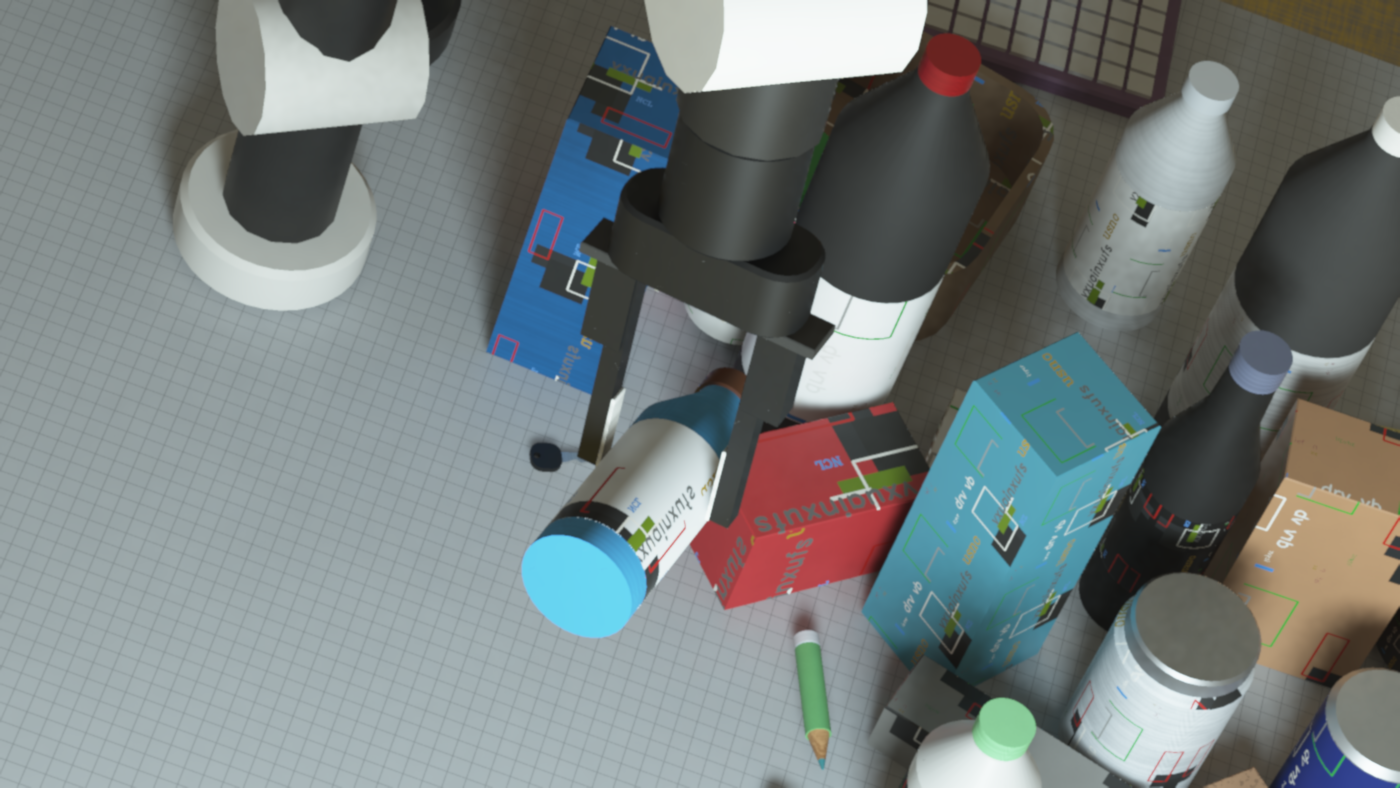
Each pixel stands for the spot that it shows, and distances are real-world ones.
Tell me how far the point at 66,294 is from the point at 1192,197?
2.121 feet

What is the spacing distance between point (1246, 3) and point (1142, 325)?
4.754ft

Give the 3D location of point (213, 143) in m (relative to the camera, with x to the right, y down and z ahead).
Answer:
(-0.277, -0.143, 2.611)

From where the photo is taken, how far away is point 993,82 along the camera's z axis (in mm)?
2758

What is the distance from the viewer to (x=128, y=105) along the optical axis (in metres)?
2.659

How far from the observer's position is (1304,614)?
2.574 metres

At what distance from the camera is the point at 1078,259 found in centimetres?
272.5

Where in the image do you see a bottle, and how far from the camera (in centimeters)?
(633, 511), 207.5 centimeters

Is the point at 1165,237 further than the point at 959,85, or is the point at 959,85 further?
the point at 1165,237

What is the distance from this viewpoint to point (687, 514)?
6.890ft

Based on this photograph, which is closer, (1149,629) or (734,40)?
(734,40)

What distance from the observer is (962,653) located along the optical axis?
2.502 meters

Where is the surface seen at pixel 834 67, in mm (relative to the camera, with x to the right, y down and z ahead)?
(57, -137, 1932)

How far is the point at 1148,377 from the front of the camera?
2729 millimetres

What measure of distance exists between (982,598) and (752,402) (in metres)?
0.436

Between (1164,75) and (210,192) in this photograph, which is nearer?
(210,192)

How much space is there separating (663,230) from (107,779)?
53.8cm

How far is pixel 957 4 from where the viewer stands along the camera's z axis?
285.9 centimetres
